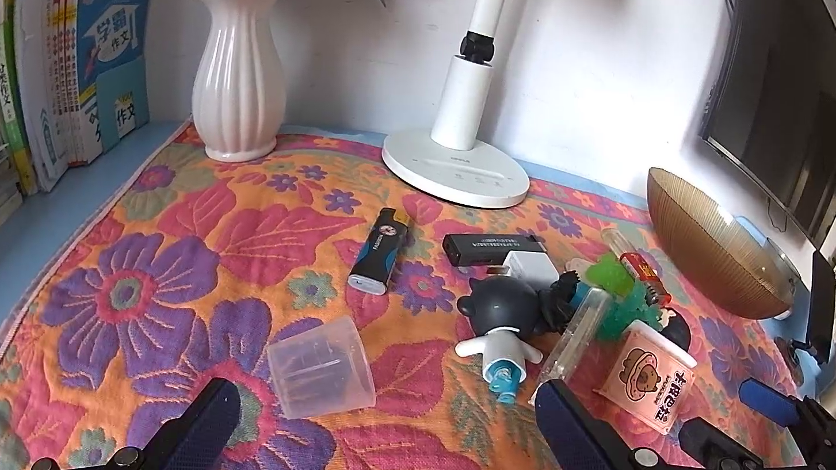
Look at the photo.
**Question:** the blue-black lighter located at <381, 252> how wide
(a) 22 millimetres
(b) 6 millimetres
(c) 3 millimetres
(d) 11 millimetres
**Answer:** a

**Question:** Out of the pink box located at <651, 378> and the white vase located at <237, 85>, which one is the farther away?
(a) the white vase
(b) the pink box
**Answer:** a

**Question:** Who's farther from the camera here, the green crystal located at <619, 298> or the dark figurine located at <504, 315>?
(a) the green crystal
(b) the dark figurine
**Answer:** a

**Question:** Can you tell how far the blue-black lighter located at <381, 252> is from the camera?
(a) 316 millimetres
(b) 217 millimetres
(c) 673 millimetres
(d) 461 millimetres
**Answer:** b

